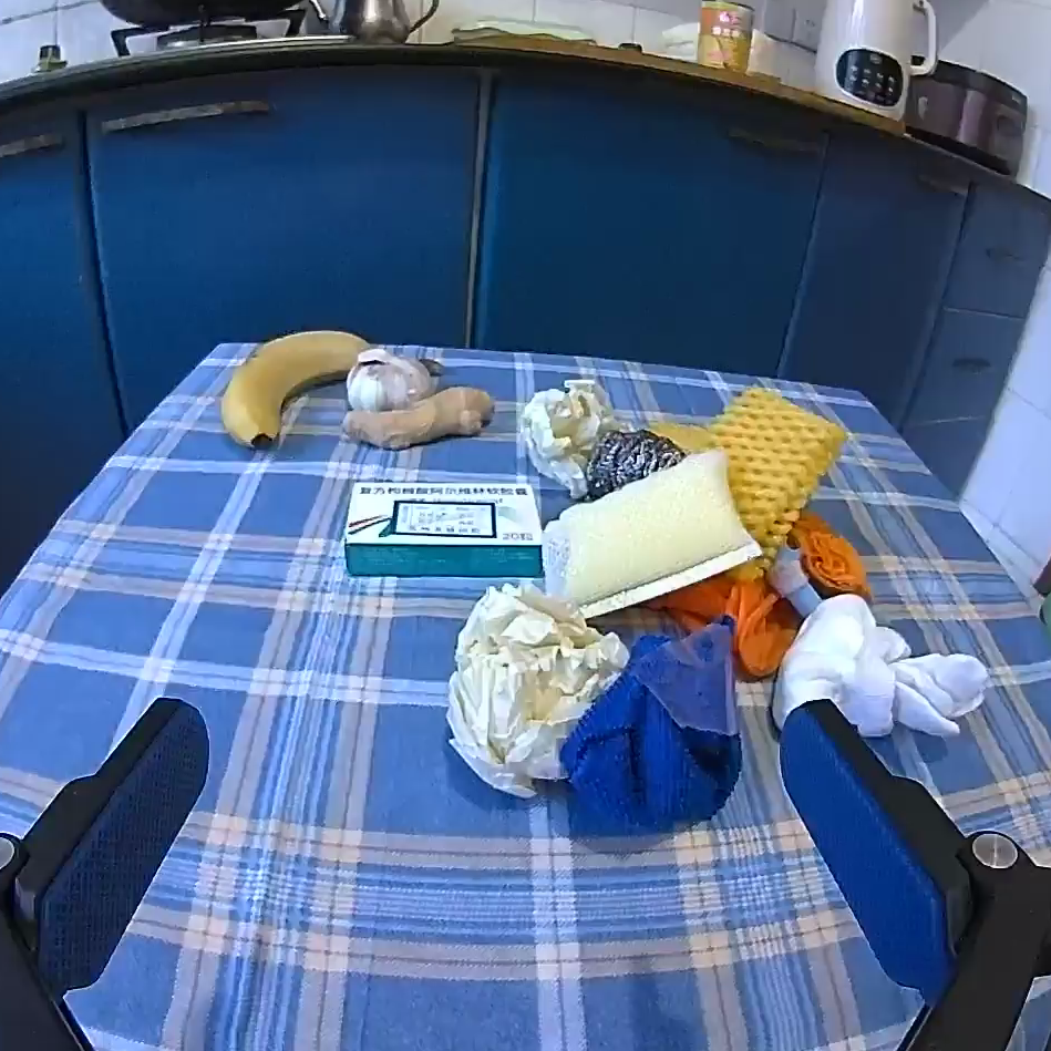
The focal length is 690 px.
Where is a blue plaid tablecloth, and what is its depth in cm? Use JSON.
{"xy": [319, 856], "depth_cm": 19.3}
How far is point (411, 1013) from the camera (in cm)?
15.3
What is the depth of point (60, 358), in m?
0.566
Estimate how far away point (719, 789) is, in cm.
21.1
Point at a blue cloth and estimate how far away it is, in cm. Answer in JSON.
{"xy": [653, 759], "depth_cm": 19.9}
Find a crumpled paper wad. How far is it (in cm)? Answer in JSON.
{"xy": [521, 692], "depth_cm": 20.9}
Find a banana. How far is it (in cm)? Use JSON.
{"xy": [277, 385], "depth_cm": 41.6}
